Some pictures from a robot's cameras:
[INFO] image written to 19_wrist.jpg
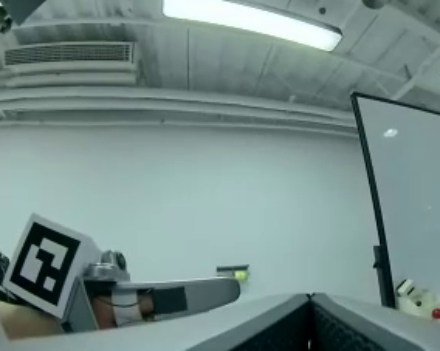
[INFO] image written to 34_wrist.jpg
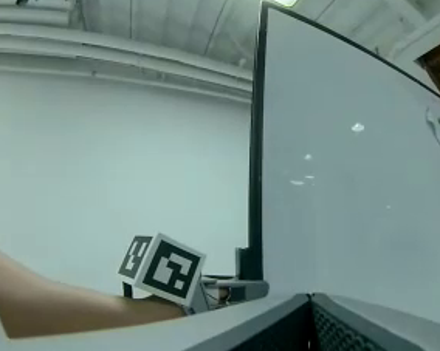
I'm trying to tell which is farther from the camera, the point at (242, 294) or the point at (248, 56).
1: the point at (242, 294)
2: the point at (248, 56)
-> 2: the point at (248, 56)
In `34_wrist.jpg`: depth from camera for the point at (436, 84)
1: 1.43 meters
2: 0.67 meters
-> 1: 1.43 meters
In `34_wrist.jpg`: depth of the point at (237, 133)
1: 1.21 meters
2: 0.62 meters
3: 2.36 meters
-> 3: 2.36 meters
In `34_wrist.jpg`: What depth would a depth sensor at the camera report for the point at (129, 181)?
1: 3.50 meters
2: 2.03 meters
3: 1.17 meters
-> 2: 2.03 meters
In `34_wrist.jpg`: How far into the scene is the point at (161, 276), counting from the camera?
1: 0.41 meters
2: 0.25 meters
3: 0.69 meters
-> 2: 0.25 meters
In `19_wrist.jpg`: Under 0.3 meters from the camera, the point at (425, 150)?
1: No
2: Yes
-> 1: No
